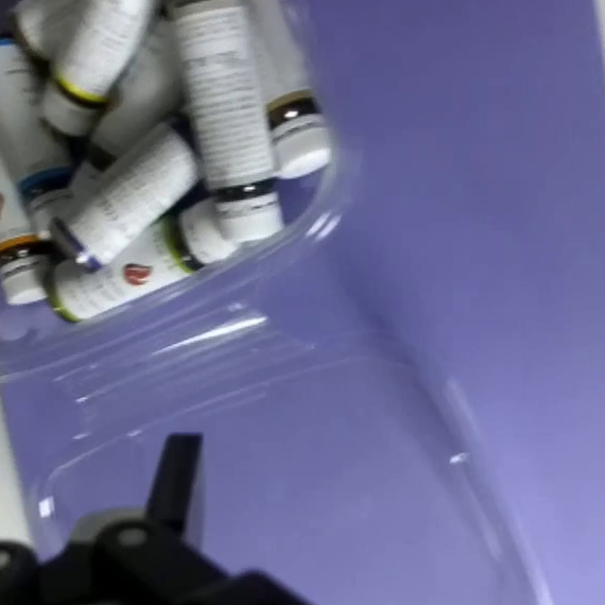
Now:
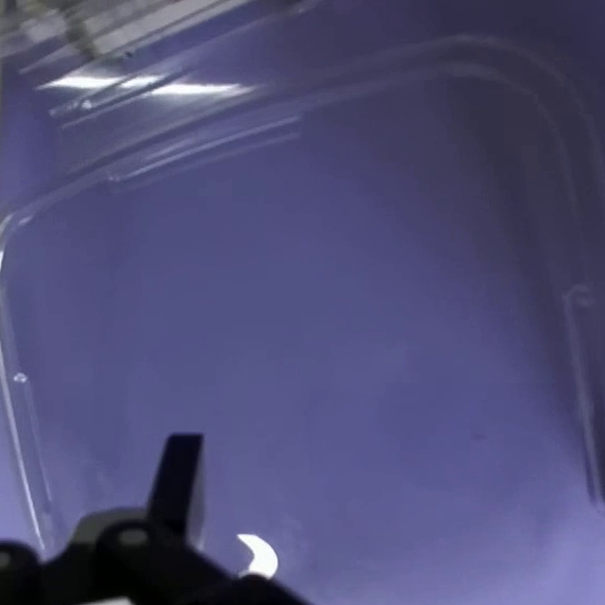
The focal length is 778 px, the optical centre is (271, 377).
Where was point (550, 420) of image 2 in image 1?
[455, 531]
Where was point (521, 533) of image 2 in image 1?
[452, 602]
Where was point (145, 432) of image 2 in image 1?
hidden
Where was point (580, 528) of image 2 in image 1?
[486, 593]
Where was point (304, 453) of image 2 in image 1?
[299, 573]
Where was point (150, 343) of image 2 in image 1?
hidden
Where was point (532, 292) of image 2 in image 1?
[428, 453]
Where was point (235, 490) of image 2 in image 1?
out of view
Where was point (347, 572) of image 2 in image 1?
out of view
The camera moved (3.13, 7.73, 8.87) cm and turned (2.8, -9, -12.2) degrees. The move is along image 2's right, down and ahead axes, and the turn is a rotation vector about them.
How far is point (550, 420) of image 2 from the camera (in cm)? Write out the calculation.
Same point in image 1: (455, 531)
Lens distortion: small
With the camera's turn undone = (455, 531) rotated by (-2.8, 9, 12.2) degrees = (548, 630)
Parallax in y = 630 − 420 = 210 px
Pixels from centre = 630 − 377 = 253 px
Depth = (focal length × move down − pixels from centre × move ahead) / parallax = (778 × 7.73 − 253 × 8.87) / 210 = (6013.94 − 2244.11) / 210 = 3769.83 / 210 = 18.0 cm
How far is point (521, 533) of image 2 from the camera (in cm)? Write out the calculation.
Same point in image 1: (452, 602)
Lens distortion: small
With the camera's turn undone = (452, 602) rotated by (-2.8, 9, 12.2) degrees = (530, 704)
Parallax in y = 704 − 533 = 171 px
Pixels from centre = 704 − 377 = 327 px
Depth = (focal length × move down − pixels from centre × move ahead) / parallax = (778 × 7.73 − 327 × 8.87) / 171 = (6013.94 − 2900.49) / 171 = 3113.45 / 171 = 18.2 cm
